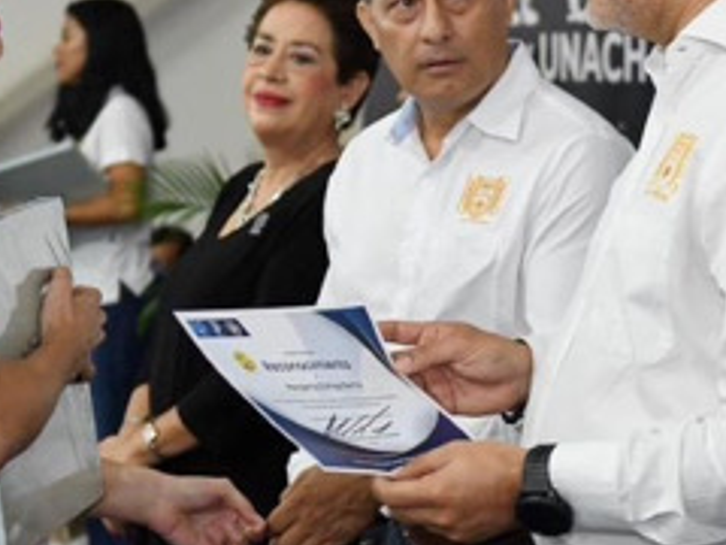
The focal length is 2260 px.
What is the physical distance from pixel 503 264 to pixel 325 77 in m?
0.89

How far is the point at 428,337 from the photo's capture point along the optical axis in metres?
2.61

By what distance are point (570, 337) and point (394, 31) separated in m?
0.91

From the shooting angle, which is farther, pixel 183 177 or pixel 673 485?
pixel 183 177

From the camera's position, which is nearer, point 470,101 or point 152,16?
point 470,101

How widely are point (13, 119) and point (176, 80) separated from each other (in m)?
0.69

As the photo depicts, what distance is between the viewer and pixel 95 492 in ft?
7.82

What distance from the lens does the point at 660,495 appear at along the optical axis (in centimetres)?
201

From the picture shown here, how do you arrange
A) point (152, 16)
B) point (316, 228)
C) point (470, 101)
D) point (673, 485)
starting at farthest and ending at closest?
point (152, 16), point (316, 228), point (470, 101), point (673, 485)

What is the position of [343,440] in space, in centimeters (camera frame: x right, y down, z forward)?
(-2, 17, 230)

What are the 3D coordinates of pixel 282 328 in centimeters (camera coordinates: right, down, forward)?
(-8, 6, 231)

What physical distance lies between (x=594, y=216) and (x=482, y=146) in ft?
0.64

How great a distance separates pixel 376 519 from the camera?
3.08m

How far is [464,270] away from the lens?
113 inches

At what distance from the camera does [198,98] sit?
8.79 metres

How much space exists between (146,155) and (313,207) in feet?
11.0

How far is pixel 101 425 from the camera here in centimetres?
679

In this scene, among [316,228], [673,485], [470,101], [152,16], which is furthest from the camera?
[152,16]

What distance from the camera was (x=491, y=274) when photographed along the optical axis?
2844mm

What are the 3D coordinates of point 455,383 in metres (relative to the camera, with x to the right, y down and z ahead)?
(0.11, 0.13, 2.62)

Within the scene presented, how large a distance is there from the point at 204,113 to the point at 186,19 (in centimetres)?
36

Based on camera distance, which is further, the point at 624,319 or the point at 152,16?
the point at 152,16
